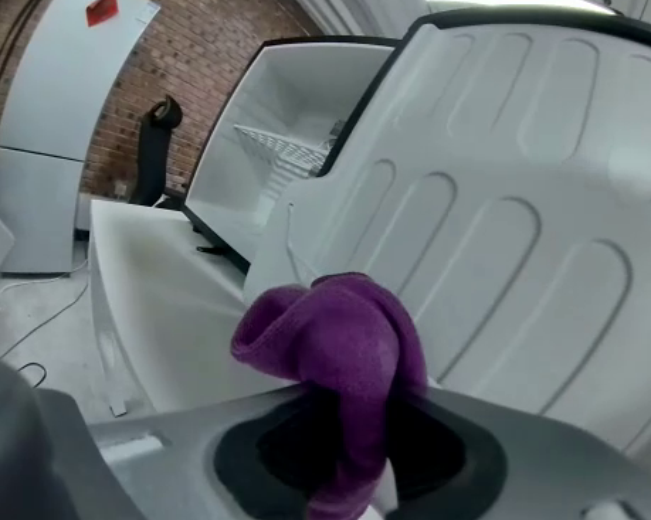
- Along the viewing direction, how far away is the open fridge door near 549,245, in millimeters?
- 80 millimeters.
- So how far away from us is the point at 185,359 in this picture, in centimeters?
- 16.8 centimeters.
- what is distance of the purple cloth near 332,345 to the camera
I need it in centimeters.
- 9.2 centimeters.
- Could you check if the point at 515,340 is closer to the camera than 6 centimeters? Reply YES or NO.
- NO.
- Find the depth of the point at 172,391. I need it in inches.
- 5.3 inches.
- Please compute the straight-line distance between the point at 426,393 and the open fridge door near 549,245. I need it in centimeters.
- 10.4 centimeters.
